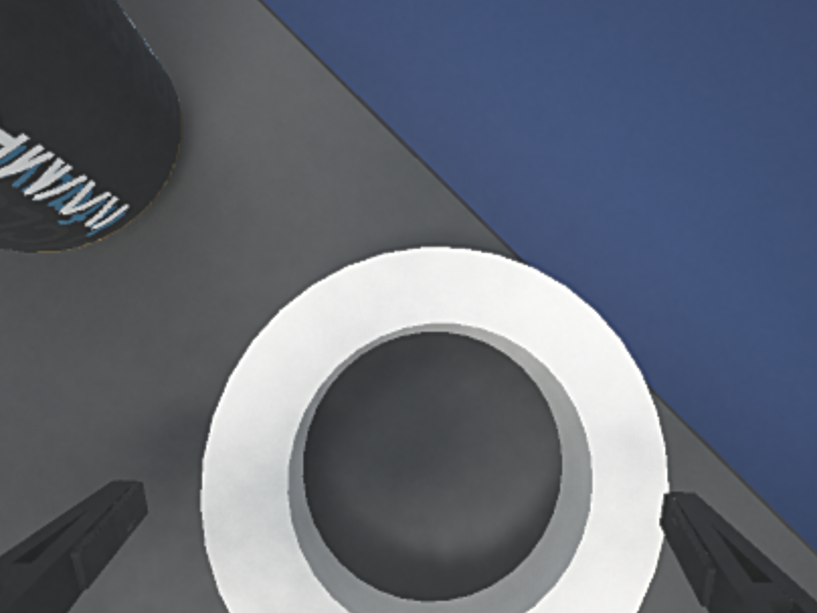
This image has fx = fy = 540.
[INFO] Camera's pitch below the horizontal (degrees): 82 deg
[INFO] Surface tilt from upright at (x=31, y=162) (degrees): 0 deg
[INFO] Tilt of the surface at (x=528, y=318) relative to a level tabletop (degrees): 0 deg
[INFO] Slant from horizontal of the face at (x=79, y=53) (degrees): 90 deg
